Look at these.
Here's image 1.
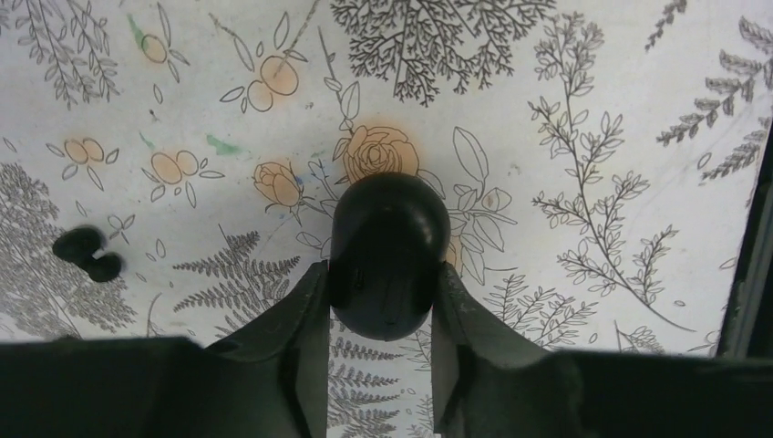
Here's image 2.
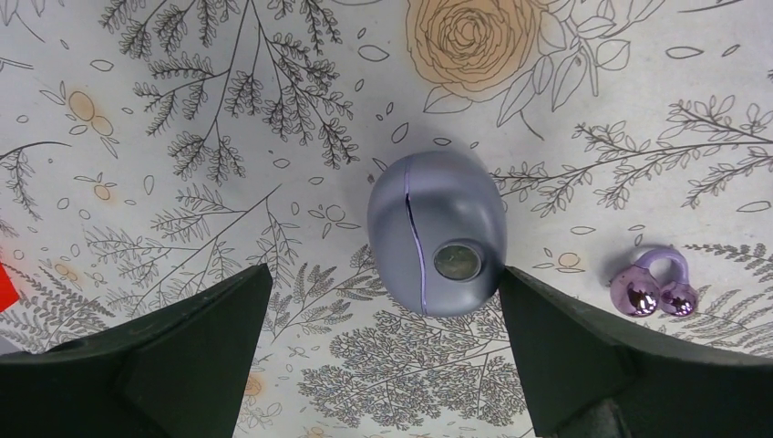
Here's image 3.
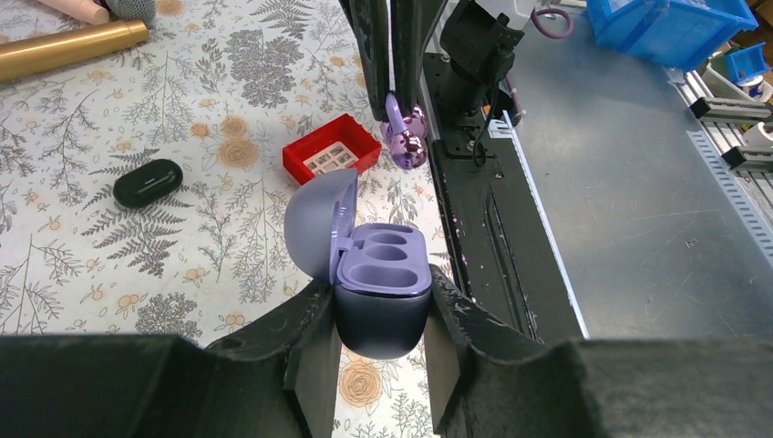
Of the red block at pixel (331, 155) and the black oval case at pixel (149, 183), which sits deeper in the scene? The more distant is the red block.
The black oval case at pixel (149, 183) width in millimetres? Approximately 38 millimeters.
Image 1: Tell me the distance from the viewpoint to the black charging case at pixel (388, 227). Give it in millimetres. Estimated at 124 millimeters.
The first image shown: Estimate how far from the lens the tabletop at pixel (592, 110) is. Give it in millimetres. It's about 116 millimeters away.
